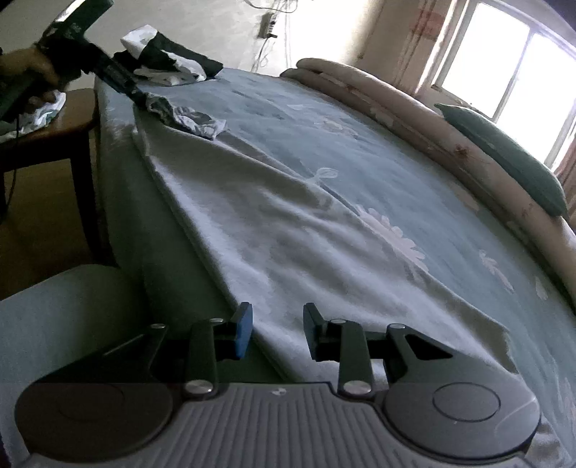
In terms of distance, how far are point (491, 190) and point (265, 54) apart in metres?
1.711

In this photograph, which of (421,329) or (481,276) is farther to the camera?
(481,276)

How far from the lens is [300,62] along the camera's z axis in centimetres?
127.0

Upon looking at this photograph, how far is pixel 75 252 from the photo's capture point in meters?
0.818

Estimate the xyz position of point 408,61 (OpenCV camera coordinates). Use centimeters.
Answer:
(125.2, -179.5, 189.6)

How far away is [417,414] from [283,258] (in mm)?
212

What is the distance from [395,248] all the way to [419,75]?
8.344 feet

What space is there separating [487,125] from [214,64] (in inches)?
41.29

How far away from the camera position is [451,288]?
1.026 feet

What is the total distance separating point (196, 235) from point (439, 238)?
1.285 feet

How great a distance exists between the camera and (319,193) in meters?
0.338

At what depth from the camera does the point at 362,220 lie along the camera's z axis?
35.9 centimetres

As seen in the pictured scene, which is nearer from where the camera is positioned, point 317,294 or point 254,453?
point 254,453

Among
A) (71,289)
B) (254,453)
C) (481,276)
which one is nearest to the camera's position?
(254,453)

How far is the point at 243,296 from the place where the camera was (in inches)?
8.18

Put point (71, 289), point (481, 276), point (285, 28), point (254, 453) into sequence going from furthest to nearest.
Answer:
point (285, 28) → point (481, 276) → point (71, 289) → point (254, 453)

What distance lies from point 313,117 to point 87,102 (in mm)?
635

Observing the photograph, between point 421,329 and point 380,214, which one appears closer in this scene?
point 421,329

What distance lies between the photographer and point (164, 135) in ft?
1.090

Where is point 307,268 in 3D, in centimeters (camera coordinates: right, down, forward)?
(2.8, 1.9, 25.1)

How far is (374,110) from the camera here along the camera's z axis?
1.013 metres

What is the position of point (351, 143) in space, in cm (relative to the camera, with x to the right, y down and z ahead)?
(18.2, -25.9, 61.7)

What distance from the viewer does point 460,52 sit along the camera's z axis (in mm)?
1620
